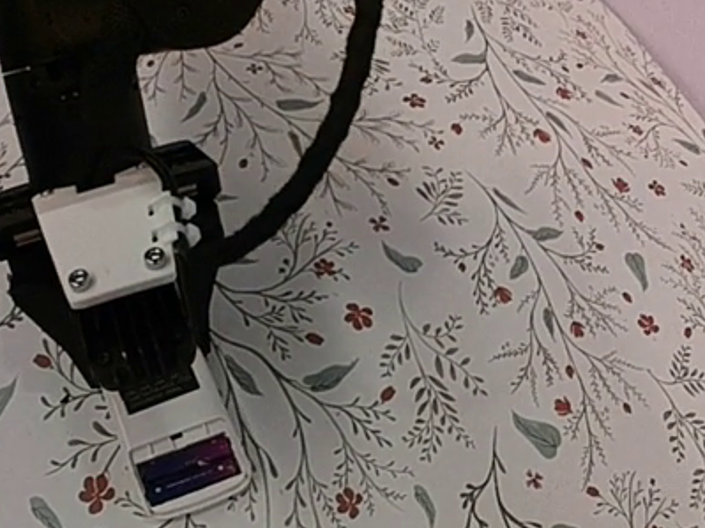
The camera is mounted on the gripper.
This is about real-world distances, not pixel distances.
The spot at (327, 225) and the spot at (649, 359) sit about 225 mm from each other.
Of the two, the spot at (693, 64) and the spot at (151, 449), the one nearest the camera is the spot at (151, 449).
Judging by eye, the spot at (327, 225) is 369 mm from the camera.
The Euclidean distance from the spot at (22, 463) to the spot at (311, 13) measures 421 mm.
Of the two, the spot at (649, 359) and the spot at (311, 13), the farther is the spot at (311, 13).
From the viewpoint of this photo, the spot at (82, 120) is 216 mm away.
The vector from the spot at (151, 449) to the spot at (693, 64) has a length of 615 mm.
